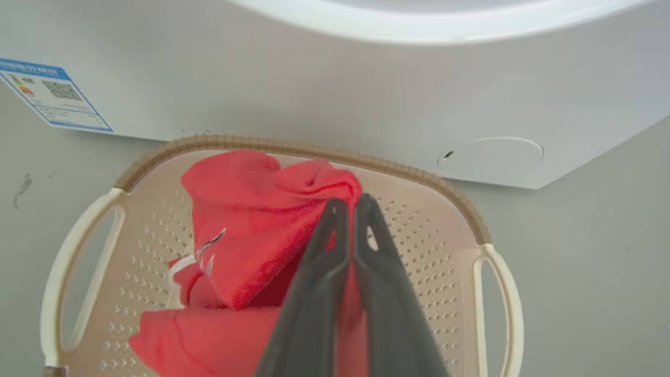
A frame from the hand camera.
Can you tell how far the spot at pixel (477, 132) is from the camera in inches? 13.9 in.
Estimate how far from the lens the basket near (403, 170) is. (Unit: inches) 12.1 in.
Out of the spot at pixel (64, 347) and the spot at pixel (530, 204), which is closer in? The spot at pixel (64, 347).
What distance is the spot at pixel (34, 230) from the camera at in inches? 15.9 in.
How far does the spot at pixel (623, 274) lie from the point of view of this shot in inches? 18.2 in.
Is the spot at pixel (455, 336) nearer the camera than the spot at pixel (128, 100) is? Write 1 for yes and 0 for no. 1
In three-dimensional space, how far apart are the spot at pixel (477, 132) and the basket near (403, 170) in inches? 4.1 in.
